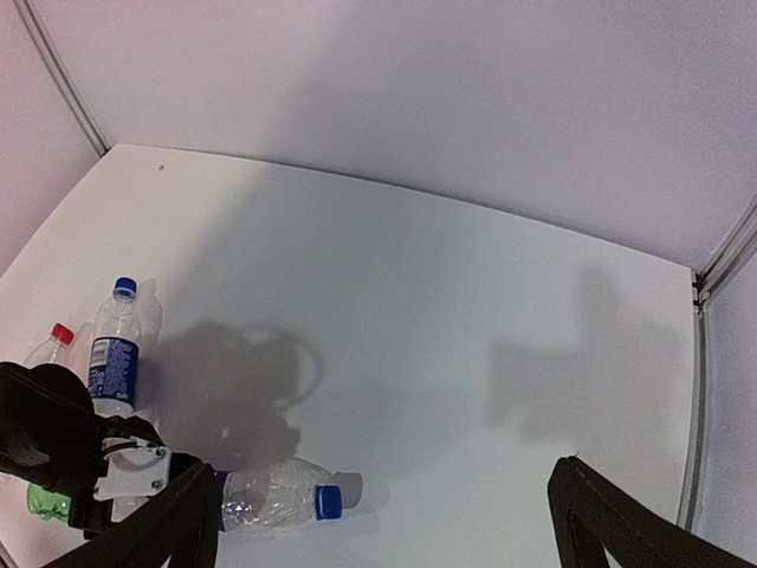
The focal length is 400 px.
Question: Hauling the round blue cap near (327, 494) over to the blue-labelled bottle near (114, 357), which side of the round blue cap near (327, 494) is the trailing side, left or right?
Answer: right

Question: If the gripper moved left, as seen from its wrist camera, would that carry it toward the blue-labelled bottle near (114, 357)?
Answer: yes

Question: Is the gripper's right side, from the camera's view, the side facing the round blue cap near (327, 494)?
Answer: no

